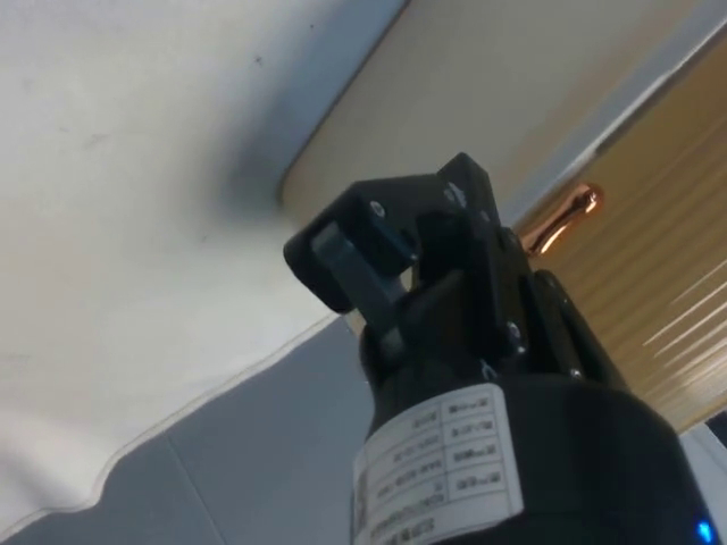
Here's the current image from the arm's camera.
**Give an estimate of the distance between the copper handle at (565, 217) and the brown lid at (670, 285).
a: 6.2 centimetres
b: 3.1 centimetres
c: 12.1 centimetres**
a: 6.2 centimetres

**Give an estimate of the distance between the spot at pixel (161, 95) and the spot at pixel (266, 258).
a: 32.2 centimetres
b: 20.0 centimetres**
b: 20.0 centimetres

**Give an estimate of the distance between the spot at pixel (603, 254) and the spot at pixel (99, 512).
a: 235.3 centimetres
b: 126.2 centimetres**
b: 126.2 centimetres

